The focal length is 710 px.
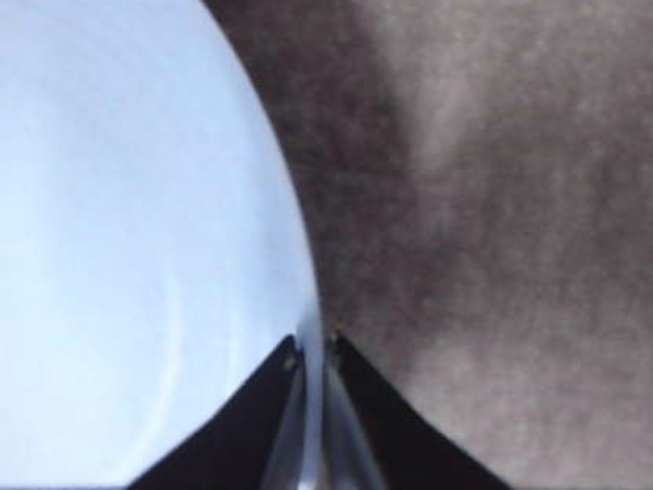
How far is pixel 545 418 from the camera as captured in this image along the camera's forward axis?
0.14 m

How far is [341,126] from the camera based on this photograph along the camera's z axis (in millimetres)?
140

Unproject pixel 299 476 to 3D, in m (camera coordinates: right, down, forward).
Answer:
(-0.005, 0.038, 0.119)

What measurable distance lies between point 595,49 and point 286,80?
58 millimetres

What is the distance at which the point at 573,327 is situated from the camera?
0.436 feet

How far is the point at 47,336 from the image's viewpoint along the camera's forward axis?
167 millimetres

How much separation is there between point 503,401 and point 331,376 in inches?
1.70

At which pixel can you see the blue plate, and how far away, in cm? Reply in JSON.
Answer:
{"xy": [5, 236], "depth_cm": 16.5}

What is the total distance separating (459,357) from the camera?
0.462 ft

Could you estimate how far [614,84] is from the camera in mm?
124

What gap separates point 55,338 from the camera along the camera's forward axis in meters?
0.17

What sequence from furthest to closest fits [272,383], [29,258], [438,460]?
[29,258] → [272,383] → [438,460]

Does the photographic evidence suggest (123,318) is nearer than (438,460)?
No

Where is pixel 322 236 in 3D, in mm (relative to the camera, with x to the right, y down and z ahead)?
(-1, -2, 145)

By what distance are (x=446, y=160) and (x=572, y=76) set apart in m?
0.03

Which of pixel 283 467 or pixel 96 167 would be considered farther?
pixel 96 167

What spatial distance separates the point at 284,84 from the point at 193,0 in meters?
0.03

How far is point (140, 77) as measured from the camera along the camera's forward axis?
0.482ft
